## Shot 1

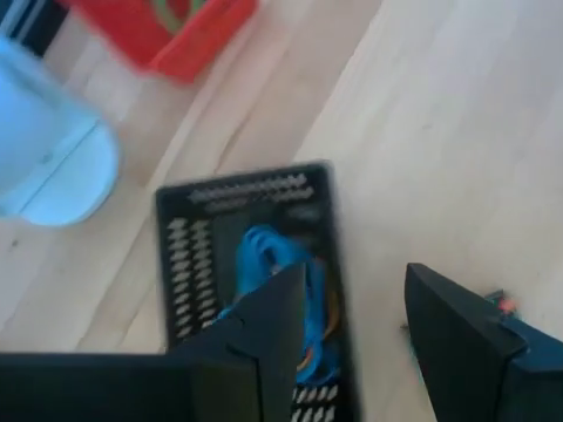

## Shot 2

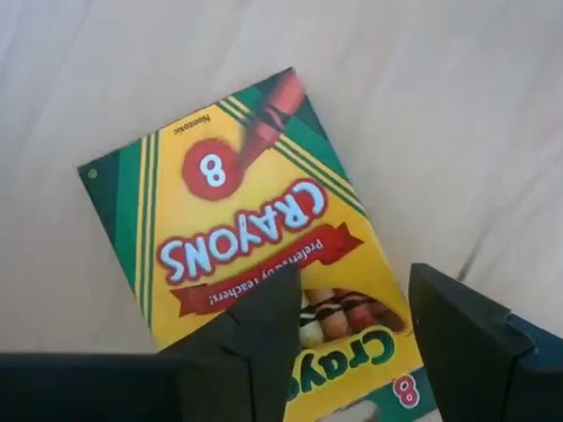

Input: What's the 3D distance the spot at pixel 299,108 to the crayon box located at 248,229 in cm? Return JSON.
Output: {"result_cm": 3.9}
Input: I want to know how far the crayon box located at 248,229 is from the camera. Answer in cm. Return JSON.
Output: {"result_cm": 11.2}
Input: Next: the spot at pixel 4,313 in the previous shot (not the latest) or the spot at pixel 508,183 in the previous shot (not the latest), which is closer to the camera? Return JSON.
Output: {"result": "spot at pixel 508,183 in the previous shot (not the latest)"}
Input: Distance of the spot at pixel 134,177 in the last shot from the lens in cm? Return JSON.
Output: {"result_cm": 11.6}
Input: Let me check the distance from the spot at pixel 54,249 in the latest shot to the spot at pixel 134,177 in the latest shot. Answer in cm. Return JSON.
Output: {"result_cm": 3.6}
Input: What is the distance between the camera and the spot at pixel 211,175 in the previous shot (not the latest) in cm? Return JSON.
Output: {"result_cm": 29.7}
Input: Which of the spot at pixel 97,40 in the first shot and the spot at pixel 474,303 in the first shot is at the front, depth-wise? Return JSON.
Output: {"result": "spot at pixel 474,303 in the first shot"}
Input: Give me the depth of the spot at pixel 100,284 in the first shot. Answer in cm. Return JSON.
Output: {"result_cm": 31.1}
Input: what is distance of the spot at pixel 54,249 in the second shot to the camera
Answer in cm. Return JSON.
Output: {"result_cm": 12.5}
